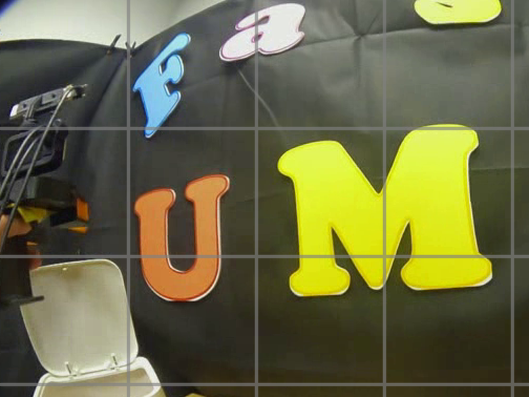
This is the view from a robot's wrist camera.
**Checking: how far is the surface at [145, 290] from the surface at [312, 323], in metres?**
0.508

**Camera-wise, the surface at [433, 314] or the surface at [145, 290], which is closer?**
surface at [433, 314]

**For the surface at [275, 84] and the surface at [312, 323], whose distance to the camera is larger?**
surface at [275, 84]

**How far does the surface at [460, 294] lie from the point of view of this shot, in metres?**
0.460

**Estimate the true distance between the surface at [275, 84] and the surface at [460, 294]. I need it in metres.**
0.636

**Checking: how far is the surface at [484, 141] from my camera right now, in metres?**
0.486

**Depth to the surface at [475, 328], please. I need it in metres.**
0.438

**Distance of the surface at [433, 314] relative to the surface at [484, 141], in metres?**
0.362

